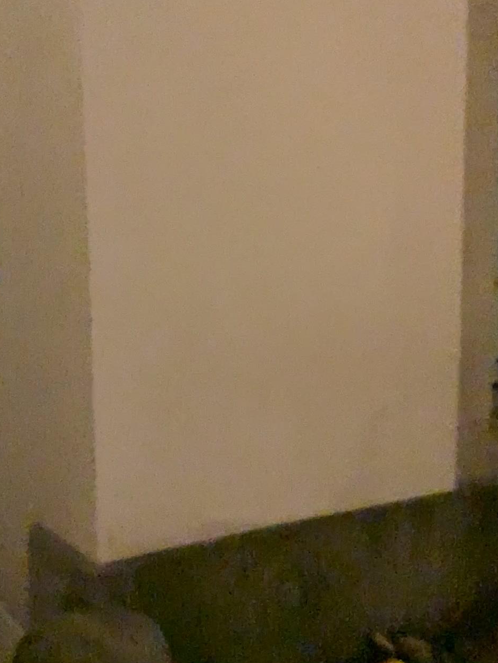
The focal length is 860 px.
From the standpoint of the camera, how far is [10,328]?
8.30 ft

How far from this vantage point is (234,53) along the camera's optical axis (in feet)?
7.02

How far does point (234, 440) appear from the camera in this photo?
2.28m

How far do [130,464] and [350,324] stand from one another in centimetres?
73

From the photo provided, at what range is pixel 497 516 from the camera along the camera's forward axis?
9.09 feet

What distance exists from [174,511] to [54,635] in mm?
410

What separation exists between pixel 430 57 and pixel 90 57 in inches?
40.5

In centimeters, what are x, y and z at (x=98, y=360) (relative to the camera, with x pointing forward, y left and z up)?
(206, 36, -7)

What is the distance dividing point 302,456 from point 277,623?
0.46 metres

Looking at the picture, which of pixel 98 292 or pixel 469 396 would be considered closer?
pixel 98 292

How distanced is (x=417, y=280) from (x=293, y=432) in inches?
23.0

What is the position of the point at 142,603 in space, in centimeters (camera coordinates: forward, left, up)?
(217, 27, -68)

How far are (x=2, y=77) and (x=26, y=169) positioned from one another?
0.30 meters

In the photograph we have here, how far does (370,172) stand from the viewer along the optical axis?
239cm

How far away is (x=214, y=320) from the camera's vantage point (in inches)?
87.1

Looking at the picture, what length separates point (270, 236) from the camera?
227cm

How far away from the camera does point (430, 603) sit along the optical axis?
2.65 metres

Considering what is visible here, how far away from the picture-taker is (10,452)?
8.53 ft

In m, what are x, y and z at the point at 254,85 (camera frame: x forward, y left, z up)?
(2.18, -0.01, 0.63)
